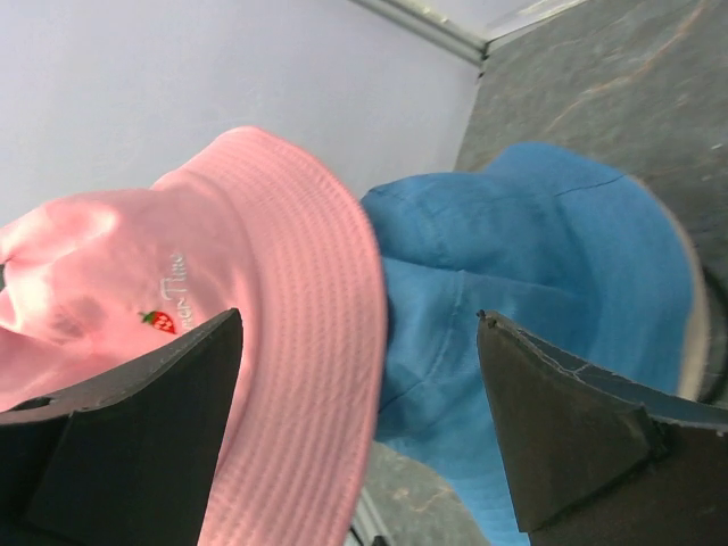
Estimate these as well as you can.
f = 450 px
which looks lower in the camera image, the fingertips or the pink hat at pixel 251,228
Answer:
the fingertips
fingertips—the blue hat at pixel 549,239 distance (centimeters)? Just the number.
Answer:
12.7
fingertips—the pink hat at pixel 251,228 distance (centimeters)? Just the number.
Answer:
10.2
